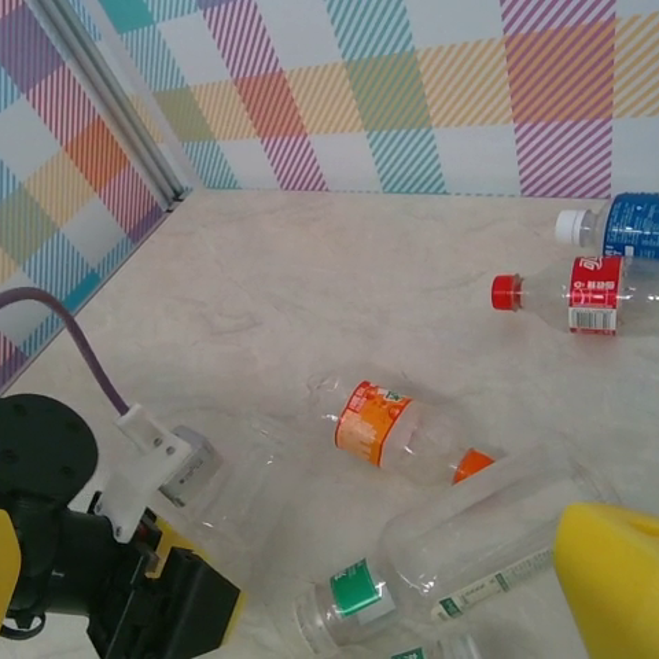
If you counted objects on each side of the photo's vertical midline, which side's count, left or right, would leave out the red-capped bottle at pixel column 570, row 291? left
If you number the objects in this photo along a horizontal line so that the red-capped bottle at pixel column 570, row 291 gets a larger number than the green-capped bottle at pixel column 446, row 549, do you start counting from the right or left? left
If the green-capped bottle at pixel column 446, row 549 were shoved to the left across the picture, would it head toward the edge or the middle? the middle
